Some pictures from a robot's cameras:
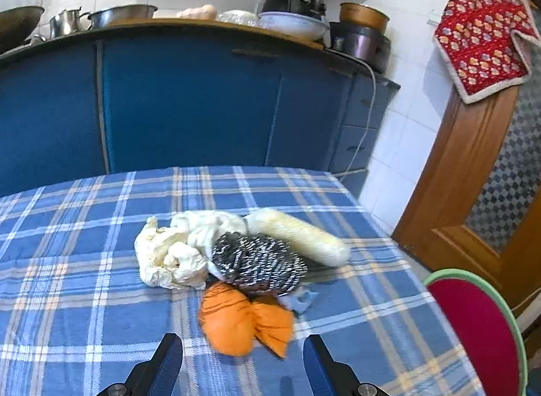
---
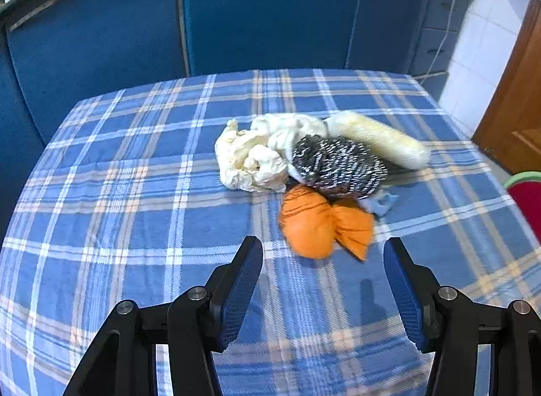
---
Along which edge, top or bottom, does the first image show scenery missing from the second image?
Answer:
top
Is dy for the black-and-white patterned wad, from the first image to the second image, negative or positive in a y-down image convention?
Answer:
negative
